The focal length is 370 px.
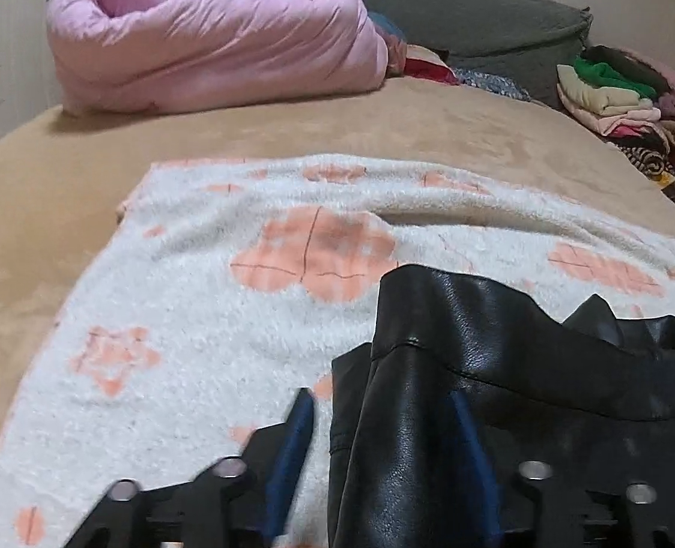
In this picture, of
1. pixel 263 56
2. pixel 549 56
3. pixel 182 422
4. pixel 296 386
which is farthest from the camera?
pixel 549 56

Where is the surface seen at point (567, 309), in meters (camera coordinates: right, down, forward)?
(0.203, 0.028, 0.281)

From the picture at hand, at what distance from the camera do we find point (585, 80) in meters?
1.25

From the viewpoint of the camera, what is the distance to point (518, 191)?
0.43m

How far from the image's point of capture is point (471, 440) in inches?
3.40

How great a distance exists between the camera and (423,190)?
358mm

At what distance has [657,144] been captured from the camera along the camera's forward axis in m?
1.06

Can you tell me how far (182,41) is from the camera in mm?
569

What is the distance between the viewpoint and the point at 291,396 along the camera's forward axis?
19.8cm

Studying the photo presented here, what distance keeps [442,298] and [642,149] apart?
63.12 inches

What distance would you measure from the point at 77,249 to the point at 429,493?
361 millimetres

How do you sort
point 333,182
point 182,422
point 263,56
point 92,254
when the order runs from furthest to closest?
point 263,56 > point 333,182 > point 92,254 > point 182,422

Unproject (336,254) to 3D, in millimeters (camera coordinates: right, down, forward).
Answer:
(-1, -15, 290)

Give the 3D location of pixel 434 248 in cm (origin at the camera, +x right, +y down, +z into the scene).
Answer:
(8.6, -2.4, 32.2)

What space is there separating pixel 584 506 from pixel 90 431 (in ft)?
0.75

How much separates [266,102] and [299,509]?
77.2cm

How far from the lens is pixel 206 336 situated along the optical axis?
0.744 ft

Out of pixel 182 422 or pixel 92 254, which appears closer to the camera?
pixel 182 422

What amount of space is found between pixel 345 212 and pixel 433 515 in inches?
9.69

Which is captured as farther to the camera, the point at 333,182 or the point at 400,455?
the point at 333,182

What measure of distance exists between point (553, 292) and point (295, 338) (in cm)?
23.5

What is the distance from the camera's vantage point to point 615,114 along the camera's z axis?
1.10 metres

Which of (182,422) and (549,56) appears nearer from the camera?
(182,422)
